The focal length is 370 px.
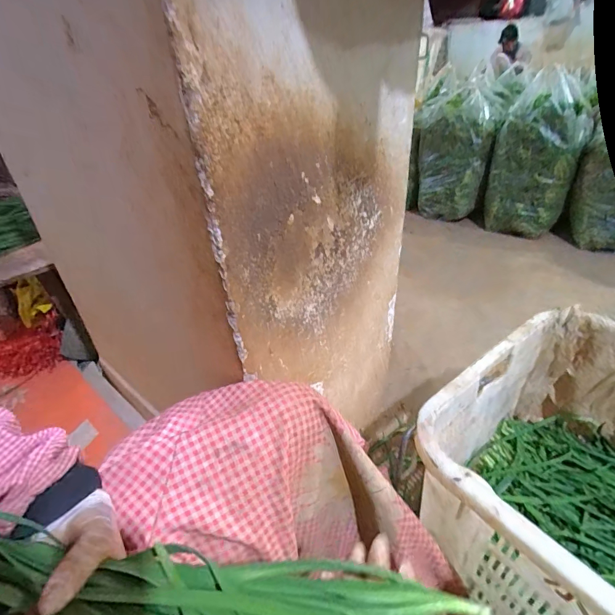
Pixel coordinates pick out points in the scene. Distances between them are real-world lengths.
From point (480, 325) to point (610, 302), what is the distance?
429mm

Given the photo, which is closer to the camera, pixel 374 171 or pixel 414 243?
pixel 374 171

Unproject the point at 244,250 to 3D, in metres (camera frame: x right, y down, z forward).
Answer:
(-0.060, -0.055, 0.355)

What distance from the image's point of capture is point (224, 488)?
1.176ft

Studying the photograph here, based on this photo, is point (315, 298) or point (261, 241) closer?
point (261, 241)

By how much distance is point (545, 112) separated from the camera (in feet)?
4.430

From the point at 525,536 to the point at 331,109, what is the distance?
0.476 metres

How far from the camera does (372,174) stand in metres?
0.492

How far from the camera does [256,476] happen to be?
0.365 m

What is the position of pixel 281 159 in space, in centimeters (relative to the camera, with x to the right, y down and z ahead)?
(-2.5, -14.1, 35.3)

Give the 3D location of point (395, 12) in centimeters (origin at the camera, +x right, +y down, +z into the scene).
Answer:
(9.7, -32.7, 41.1)

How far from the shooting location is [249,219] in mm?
345

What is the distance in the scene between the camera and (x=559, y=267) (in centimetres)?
137.8

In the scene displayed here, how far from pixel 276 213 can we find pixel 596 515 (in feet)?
2.180

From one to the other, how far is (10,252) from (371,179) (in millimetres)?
915

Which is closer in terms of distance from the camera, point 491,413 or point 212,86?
point 212,86

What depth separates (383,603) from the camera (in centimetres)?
24.0

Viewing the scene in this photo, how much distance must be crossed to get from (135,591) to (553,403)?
78.0 centimetres

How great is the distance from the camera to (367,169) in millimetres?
481

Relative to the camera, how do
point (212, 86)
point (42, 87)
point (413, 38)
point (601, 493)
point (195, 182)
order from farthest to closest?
point (601, 493), point (42, 87), point (413, 38), point (195, 182), point (212, 86)

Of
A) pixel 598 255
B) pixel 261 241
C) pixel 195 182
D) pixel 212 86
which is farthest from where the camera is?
pixel 598 255

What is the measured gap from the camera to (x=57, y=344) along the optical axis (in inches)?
43.76

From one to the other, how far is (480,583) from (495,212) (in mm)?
1411
